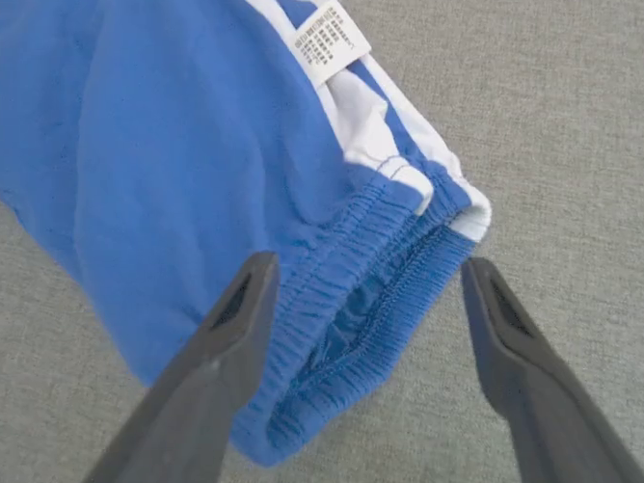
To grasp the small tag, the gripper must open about 2.4cm.
